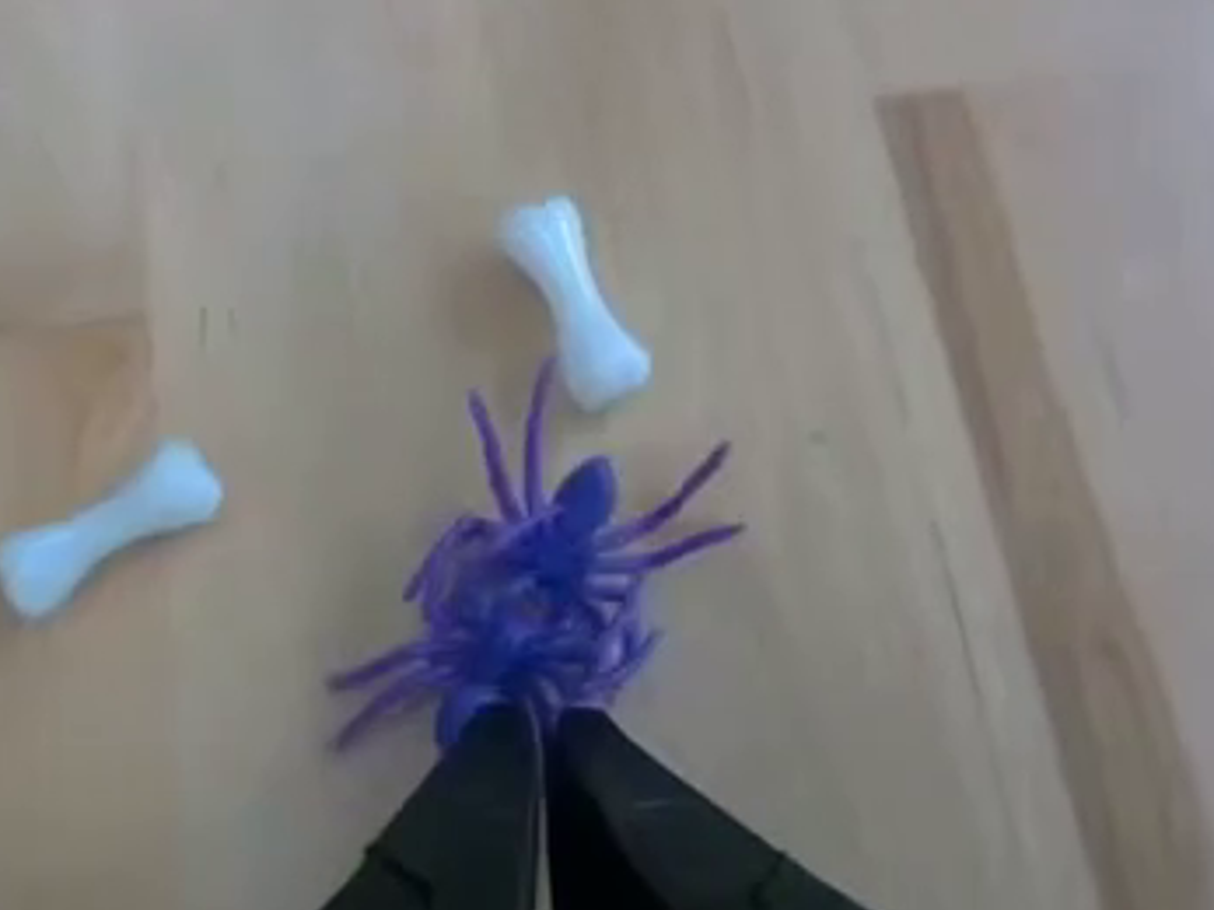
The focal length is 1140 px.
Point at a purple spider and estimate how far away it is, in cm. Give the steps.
Position in the image: (540, 642)
Edge pixels: (430, 547), (647, 653)
Apparent span = sqrt((647 - 430)^2 + (653 - 547)^2) = 242 px
True span ≈ 2.5 cm
Distance = focal length * true span / apparent span = 1140 * 2.5 / 242 = 11.8 cm
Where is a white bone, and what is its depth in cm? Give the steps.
Position in the image: (166, 498)
Edge pixels: (5, 589), (209, 466)
Apparent span = sqrt((209 - 5)^2 + (589 - 466)^2) = 238 px
True span ≈ 2.5 cm
Distance = focal length * true span / apparent span = 1140 * 2.5 / 238 = 12.0 cm
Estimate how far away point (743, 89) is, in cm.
13.3
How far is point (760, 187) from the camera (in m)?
0.130
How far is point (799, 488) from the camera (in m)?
0.120
